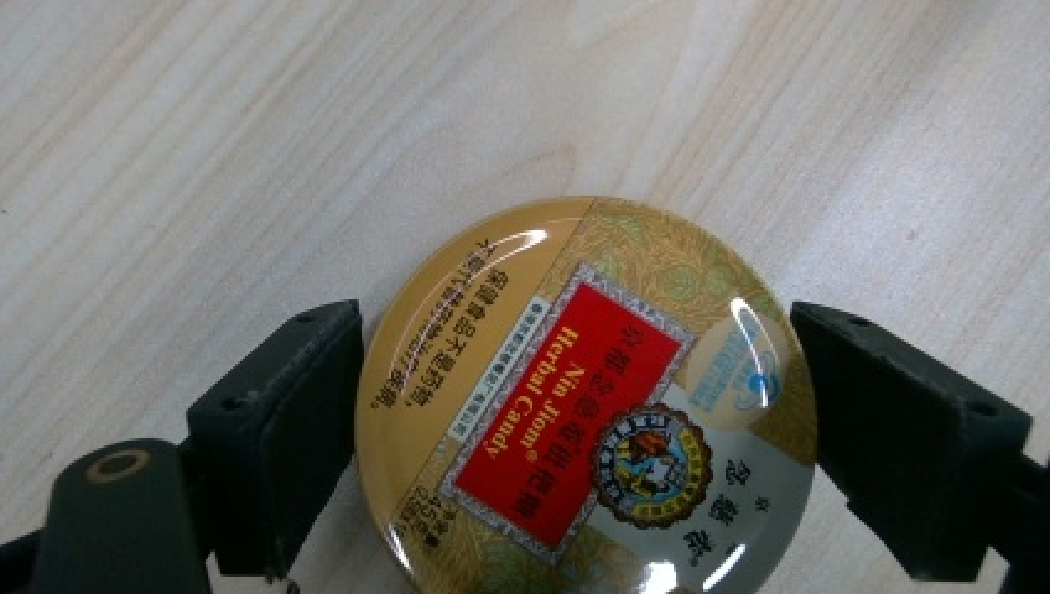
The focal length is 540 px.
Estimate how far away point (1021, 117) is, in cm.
11.2
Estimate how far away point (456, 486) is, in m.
0.080
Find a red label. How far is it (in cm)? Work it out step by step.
Pixel: (603, 357)
Edge pixels: (504, 516), (631, 312)
Size in the image = sqrt((631 - 504)**2 + (516 - 312)**2) = 240 px
True size ~ 3.6 cm
Depth = focal length * true size / size in the image = 540 * 3.6 / 240 = 8.1 cm
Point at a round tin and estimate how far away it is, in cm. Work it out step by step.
Pixel: (588, 417)
Edge pixels: (360, 394), (811, 394)
Size in the image = 811 - 360 = 451 px
True size ~ 6.6 cm
Depth = focal length * true size / size in the image = 540 * 6.6 / 451 = 7.9 cm
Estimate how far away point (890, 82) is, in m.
0.112
